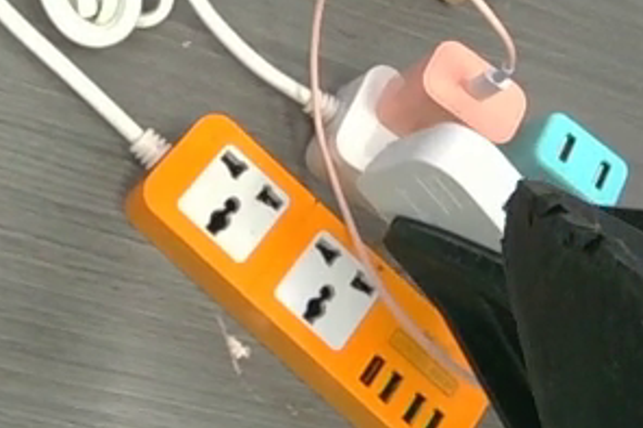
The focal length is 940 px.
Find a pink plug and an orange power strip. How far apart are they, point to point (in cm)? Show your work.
Pink plug: pixel (450, 87), depth ≈ 35.5 cm
Orange power strip: pixel (240, 227), depth ≈ 35.6 cm
Offset across the image ≈ 9.5 cm
Depth offset = 35.6 − 35.5 = 0.1 cm
Straight-line distance = √(offset across the image² + depth offset²) = √(9.5² + 0.1²) = 9.5 cm
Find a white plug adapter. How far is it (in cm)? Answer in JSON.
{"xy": [437, 179], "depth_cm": 26.0}
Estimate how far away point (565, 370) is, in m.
0.120
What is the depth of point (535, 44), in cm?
46.6
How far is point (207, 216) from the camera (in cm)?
35.4
